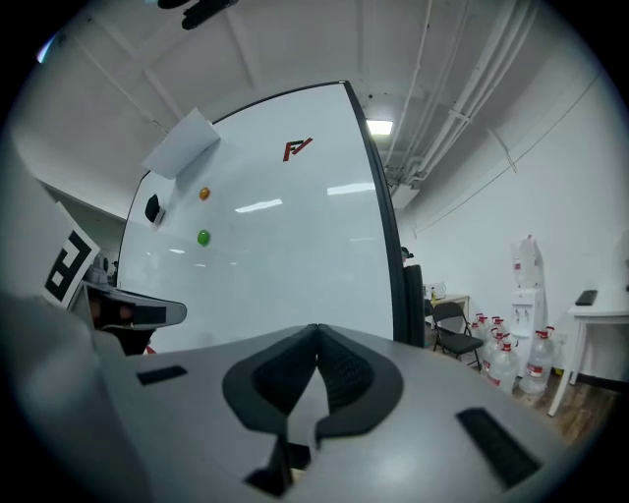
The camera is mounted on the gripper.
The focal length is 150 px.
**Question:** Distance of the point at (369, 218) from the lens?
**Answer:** Roughly 21.1 cm from the viewpoint.

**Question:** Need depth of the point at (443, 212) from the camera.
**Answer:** Close to 230.3 cm.

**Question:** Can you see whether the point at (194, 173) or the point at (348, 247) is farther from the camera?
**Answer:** the point at (194, 173)

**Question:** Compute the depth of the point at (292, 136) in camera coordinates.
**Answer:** Roughly 28.5 cm.

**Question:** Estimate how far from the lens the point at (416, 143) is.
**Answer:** Looks like 199.9 cm.

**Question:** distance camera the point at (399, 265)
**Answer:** About 18.7 cm from the camera.

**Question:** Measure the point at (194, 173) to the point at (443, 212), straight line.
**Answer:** I get 345.5 cm.

